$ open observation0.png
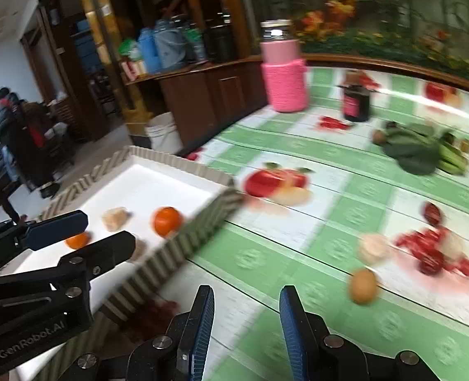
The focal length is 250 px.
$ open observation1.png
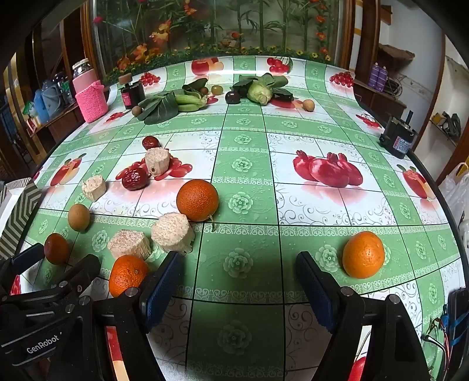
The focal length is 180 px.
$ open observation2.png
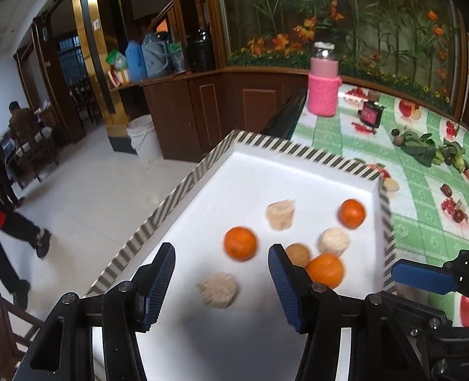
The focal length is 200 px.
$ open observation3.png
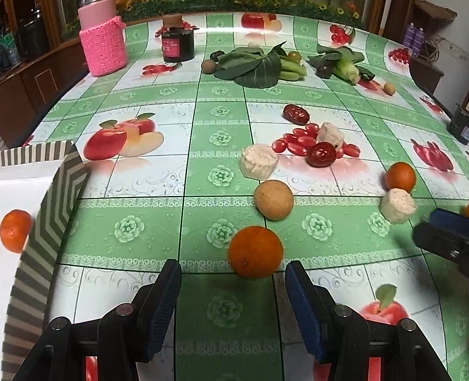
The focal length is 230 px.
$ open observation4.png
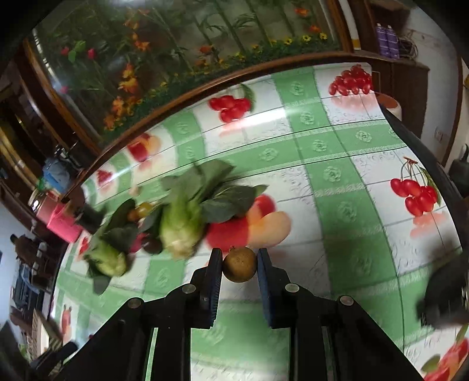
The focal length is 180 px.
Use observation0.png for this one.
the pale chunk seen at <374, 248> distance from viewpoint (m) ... 0.186
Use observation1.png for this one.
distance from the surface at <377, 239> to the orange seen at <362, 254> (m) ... 0.018
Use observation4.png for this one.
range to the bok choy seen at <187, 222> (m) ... 0.173
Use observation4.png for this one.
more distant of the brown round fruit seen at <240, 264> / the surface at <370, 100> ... surface at <370, 100>
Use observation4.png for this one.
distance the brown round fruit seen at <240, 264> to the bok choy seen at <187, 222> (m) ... 0.082
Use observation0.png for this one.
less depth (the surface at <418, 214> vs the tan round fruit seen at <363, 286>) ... tan round fruit seen at <363, 286>
